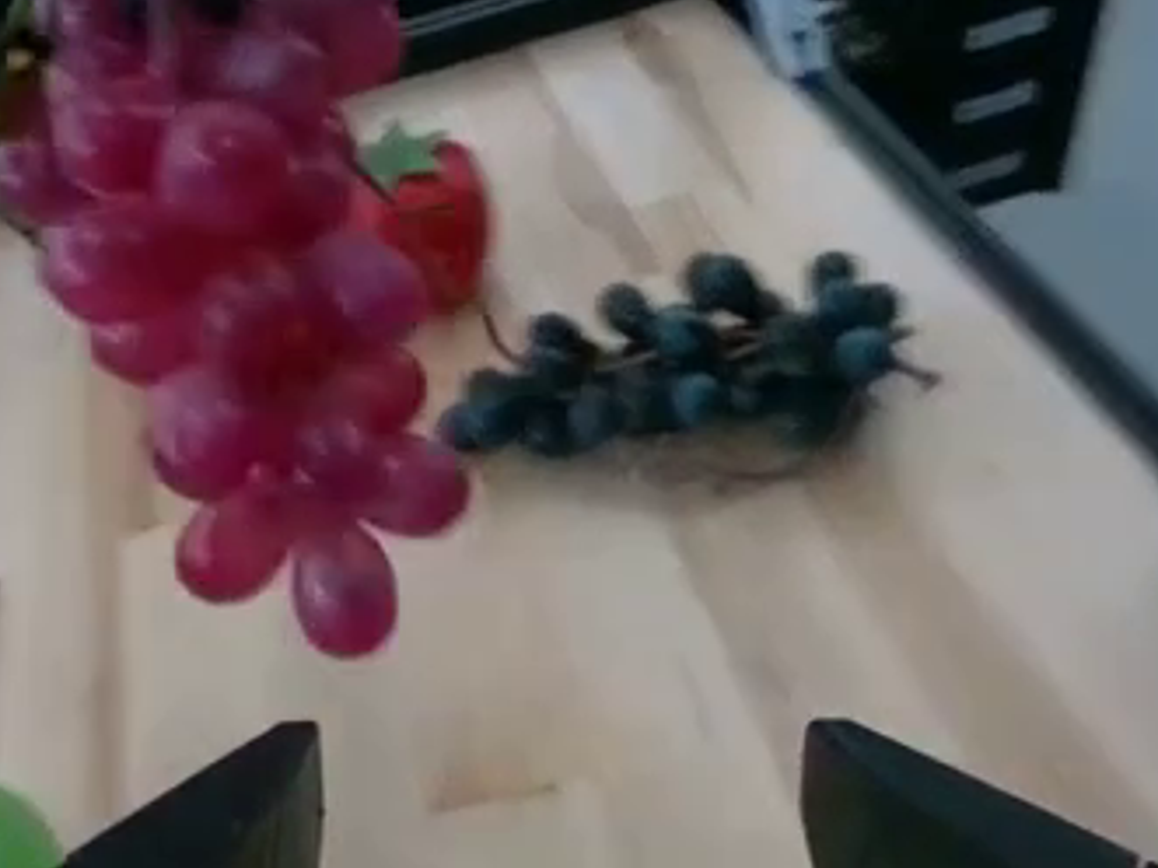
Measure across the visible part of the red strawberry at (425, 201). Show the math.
Actual size ≈ 6.1 cm
Edges: (369, 145), (485, 261)
Apparent size = √((485 - 369)² + (261 - 145)²) = 164 px
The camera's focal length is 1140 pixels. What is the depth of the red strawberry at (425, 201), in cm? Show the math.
Distance = focal length × actual size / apparent size = 1140 × 6.1 / 164 = 42.4 cm
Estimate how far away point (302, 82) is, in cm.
16.8
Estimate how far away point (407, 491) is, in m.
0.166
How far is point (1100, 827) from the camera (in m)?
0.267
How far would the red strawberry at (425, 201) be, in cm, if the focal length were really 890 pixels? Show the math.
Distance = focal length × actual size / apparent size = 890 × 6.1 / 164 = 33.1 cm
